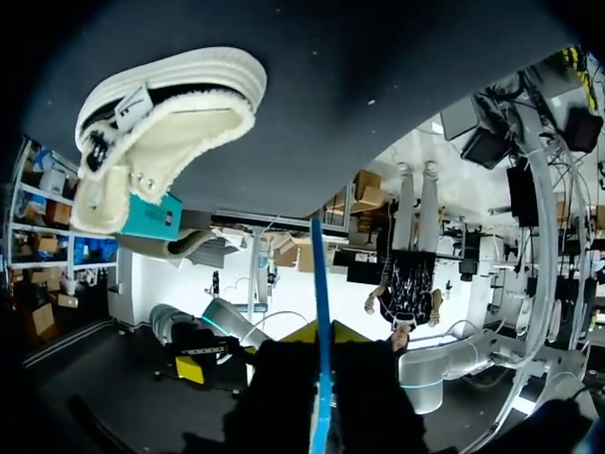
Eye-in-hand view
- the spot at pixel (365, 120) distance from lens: 0.18 meters
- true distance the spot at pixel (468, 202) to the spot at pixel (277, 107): 2.82 meters
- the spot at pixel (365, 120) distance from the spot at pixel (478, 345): 0.74 meters
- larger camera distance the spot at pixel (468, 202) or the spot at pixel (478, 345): the spot at pixel (468, 202)
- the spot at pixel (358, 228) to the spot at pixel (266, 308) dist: 1.66 meters
